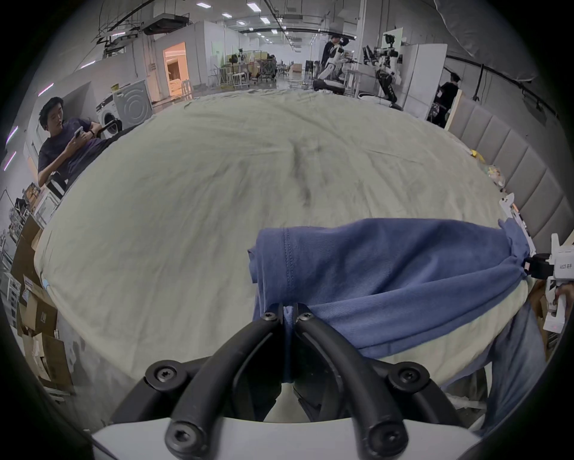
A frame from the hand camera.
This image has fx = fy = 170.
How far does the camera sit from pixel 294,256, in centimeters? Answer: 12.2 cm.
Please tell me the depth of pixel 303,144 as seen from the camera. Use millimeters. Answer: 279 mm.
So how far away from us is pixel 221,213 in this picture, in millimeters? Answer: 180 mm.
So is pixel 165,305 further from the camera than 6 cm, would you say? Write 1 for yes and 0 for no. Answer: 1
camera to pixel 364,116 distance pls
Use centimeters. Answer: 46.3 cm.
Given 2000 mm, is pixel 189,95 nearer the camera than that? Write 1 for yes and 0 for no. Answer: 0
